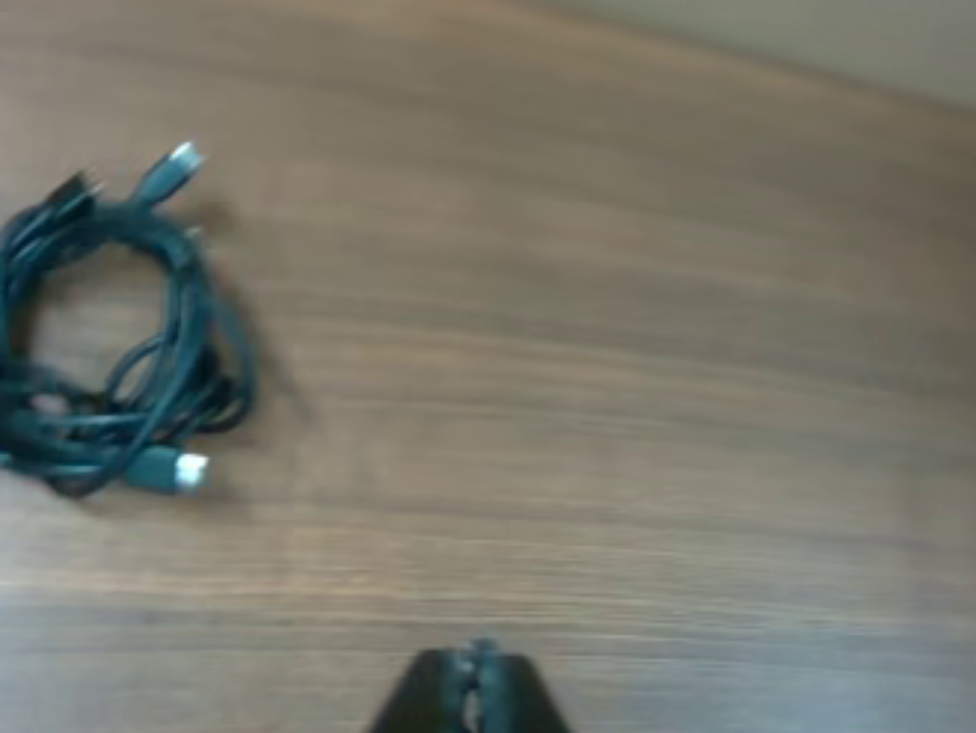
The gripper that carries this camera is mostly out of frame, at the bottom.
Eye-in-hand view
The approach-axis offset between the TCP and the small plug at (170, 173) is 37.1 centimetres.
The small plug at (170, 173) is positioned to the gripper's left.
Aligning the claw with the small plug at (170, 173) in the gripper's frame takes 14.8 centimetres to the left and 4.8 centimetres down.
